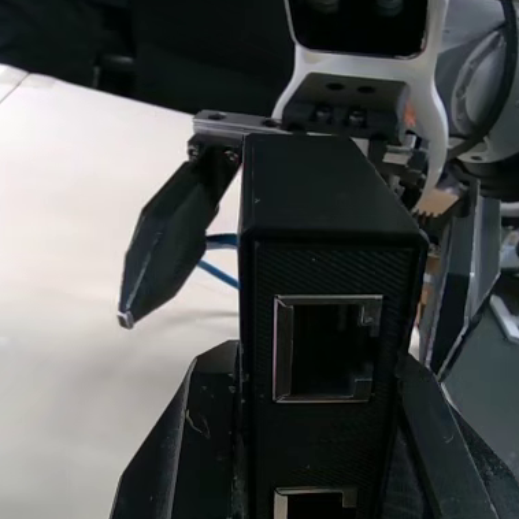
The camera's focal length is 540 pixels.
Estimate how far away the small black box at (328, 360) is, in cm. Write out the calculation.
Physical span ~ 2.0 cm
Endpoints: (241, 358), (398, 363)
Span in the image = sqrt((398 - 241)**2 + (363 - 358)**2) = 157 px
Depth = focal length * physical span / span in the image = 540 * 2.0 / 157 = 6.9 cm
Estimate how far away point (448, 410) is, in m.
0.072
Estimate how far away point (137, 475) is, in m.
0.065
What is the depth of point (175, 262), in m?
0.160
